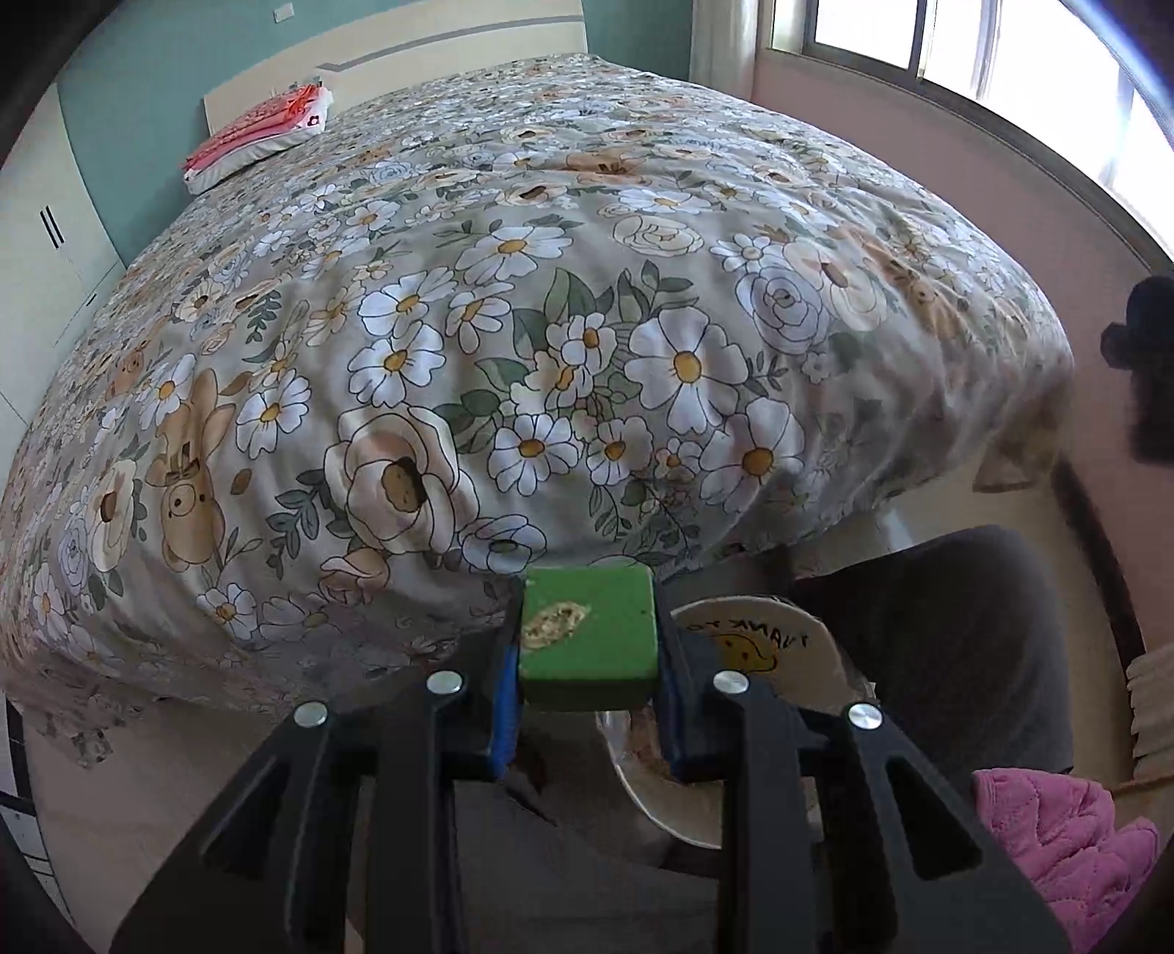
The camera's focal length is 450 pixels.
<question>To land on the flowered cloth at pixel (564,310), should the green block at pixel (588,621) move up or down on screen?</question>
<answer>Up</answer>
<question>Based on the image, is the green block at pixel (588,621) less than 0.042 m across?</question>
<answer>Yes</answer>
